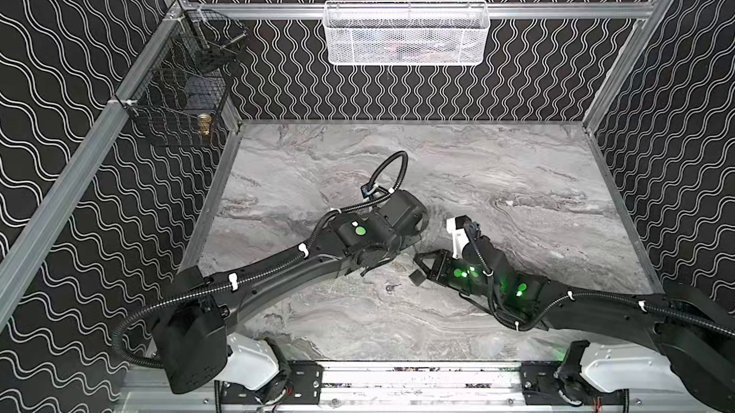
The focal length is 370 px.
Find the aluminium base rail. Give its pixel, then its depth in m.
(400, 386), 0.769 m
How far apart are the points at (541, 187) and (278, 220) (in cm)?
74.1
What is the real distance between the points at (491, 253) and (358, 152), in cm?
61.4
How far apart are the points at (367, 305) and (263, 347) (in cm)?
28.0
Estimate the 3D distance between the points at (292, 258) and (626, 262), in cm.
84.7
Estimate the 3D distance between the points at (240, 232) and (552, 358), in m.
0.792
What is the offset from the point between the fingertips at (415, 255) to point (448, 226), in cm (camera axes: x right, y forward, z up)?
6.8, -3.3, 6.9
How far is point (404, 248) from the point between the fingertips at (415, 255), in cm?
10.6
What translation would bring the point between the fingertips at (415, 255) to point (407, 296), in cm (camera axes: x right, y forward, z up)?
-1.5, 6.3, -11.2
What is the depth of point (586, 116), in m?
1.238
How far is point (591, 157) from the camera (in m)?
1.138
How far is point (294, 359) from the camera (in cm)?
79.2
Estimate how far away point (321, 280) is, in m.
0.522
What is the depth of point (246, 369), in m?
0.566
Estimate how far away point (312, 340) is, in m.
0.813
